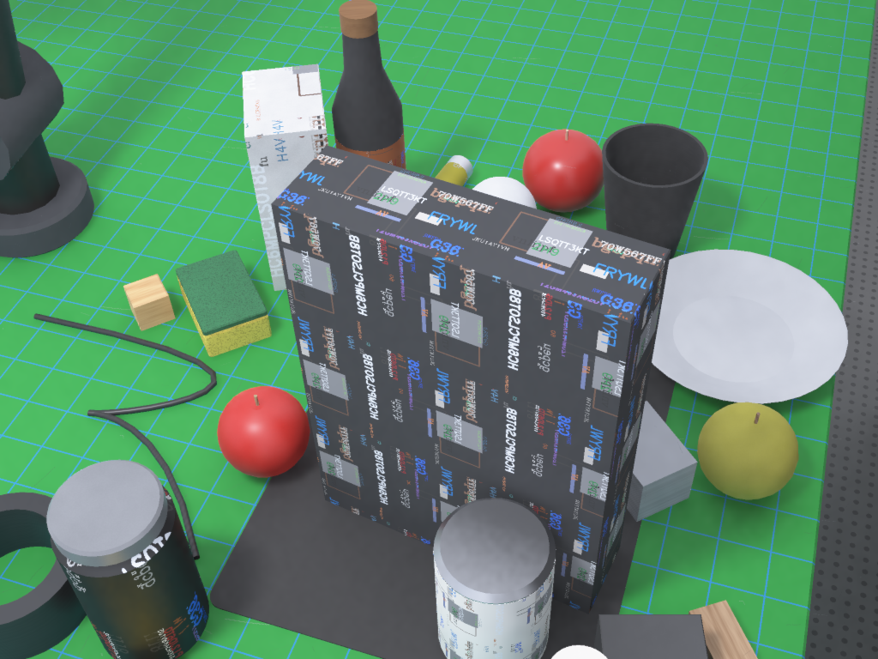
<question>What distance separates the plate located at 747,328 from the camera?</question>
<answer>35.9 in</answer>
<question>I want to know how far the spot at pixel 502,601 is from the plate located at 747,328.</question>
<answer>15.6 in</answer>
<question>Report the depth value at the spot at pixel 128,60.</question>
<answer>48.6 in</answer>
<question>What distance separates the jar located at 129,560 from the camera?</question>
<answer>25.0 in</answer>
